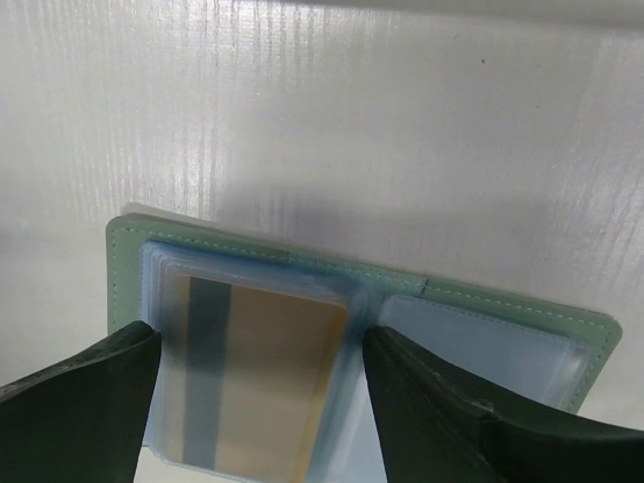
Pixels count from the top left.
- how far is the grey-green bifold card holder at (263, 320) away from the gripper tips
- 5 mm
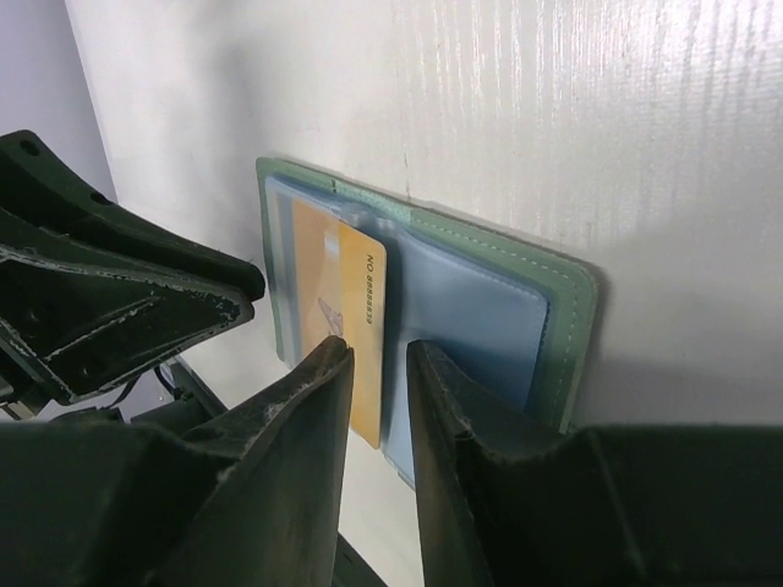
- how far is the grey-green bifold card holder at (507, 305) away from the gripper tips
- 45 mm
